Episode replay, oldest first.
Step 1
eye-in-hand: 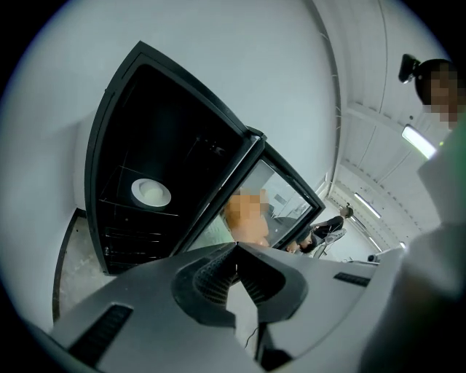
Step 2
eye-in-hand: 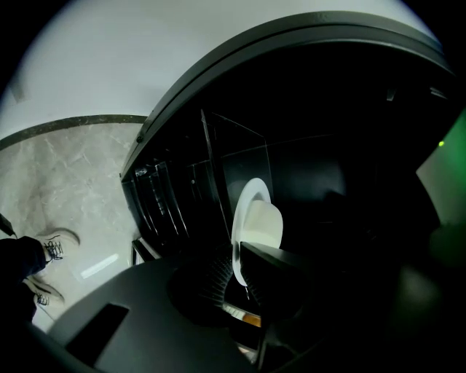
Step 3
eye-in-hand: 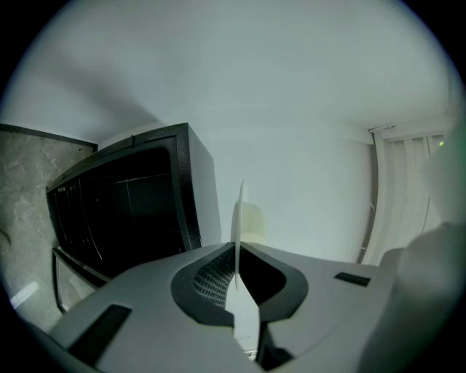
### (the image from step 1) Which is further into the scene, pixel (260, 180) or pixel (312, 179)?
Pixel (312, 179), by depth.

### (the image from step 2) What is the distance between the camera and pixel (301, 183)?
Close to 29.3 cm.

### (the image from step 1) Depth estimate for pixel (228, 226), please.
Depth: 66.2 cm.

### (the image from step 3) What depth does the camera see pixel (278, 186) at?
Its depth is about 66.9 cm.

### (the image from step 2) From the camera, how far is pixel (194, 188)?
Around 53.2 cm.

